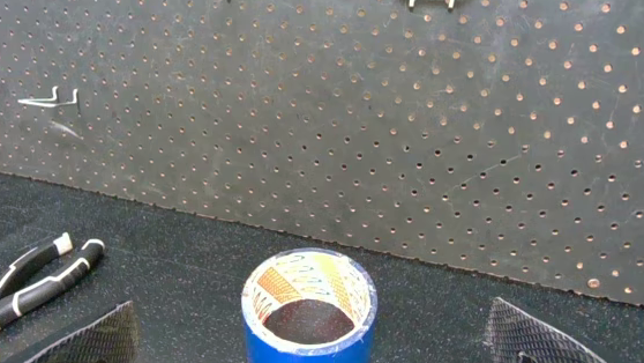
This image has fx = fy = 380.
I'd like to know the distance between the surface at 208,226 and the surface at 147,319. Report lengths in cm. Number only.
12.4
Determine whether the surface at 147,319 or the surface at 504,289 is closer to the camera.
surface at 147,319
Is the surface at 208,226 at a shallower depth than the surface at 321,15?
no
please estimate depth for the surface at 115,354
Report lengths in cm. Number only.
8.5
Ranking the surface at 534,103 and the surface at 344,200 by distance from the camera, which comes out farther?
surface at 344,200
